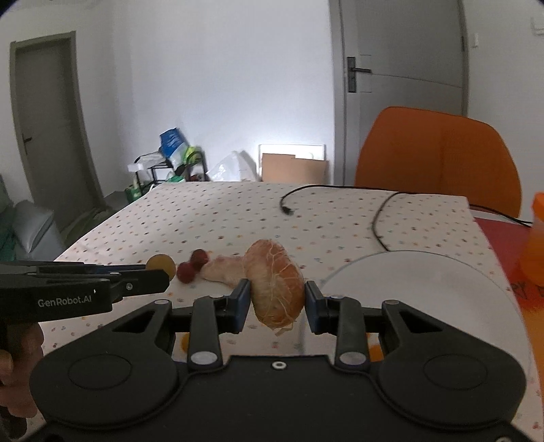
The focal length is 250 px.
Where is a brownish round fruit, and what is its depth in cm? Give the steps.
Location: (186, 273)
Endpoints: (178, 265), (193, 280)
Size in pixels = sqrt((193 - 178)^2 + (280 - 265)^2) = 21 px
Actual size: about 2.4 cm
Distance = focal length * actual size / size in pixels = 250 * 2.4 / 21 = 28.6 cm
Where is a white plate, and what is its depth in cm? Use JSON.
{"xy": [439, 286], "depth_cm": 21.8}
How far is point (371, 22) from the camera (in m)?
1.089
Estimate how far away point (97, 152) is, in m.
2.093
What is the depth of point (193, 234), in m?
0.369
